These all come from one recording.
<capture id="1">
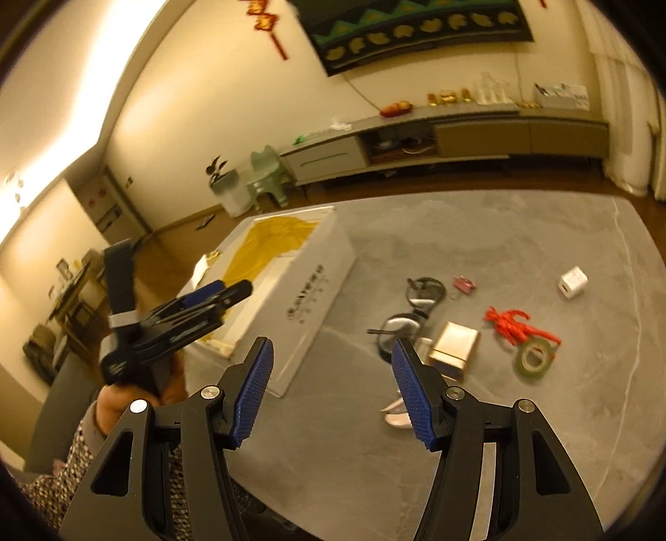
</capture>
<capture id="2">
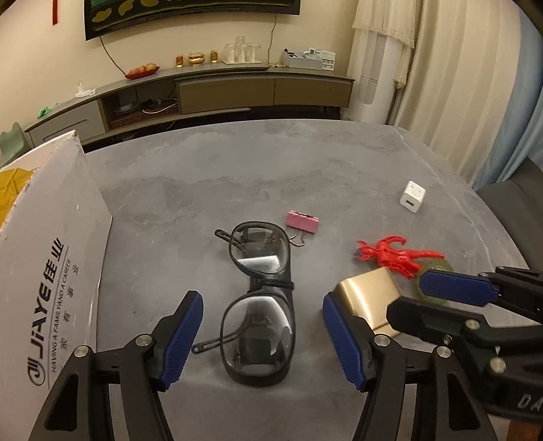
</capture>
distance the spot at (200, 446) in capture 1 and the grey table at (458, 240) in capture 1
approx. 0.476 m
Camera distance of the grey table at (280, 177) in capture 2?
approx. 0.301 m
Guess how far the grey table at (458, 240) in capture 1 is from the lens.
approx. 0.427 m
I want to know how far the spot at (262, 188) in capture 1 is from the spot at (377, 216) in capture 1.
approx. 1.725 m
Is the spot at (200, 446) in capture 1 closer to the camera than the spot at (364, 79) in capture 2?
yep
